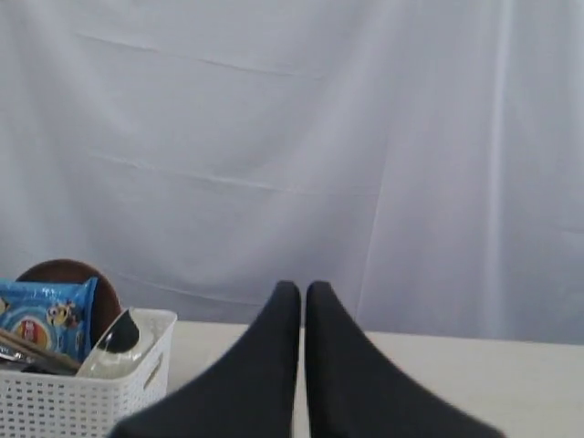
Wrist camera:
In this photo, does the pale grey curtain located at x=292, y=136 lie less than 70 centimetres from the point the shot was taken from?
no

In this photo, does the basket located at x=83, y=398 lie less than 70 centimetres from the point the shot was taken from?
yes

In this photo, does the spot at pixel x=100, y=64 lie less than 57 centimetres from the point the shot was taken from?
no

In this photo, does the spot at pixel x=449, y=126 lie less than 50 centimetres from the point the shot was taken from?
no

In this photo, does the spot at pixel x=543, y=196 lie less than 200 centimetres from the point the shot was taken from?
yes

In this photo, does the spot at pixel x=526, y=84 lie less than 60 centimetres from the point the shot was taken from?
no

